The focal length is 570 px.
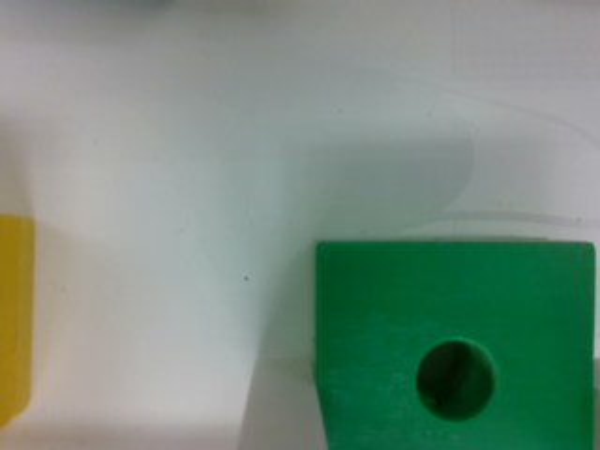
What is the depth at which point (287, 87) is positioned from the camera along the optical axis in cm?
15.0

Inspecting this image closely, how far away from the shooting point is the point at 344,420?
0.123m

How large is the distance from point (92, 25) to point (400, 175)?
88 mm

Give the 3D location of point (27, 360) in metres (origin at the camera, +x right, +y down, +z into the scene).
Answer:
(-0.069, 0.034, 0.146)

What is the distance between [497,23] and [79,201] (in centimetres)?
11.8

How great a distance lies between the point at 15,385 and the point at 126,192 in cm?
5.3

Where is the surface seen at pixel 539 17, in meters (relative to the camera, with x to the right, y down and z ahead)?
(0.062, -0.054, 0.153)

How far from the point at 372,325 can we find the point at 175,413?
6.1 cm

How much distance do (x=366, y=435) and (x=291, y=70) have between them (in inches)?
3.57

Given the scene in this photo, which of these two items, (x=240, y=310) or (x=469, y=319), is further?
(x=240, y=310)

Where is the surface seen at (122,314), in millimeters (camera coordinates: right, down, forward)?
(-46, 23, 148)

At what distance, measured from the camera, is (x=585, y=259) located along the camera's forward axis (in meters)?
0.124

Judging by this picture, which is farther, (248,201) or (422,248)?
(248,201)

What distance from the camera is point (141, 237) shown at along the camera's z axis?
0.149m

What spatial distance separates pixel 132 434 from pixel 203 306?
37 millimetres

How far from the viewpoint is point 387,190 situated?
0.496 ft

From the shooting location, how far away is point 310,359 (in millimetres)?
151

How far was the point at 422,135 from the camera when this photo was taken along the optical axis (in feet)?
0.497

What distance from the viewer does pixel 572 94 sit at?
153 millimetres

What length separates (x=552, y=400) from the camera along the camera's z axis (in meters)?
0.125
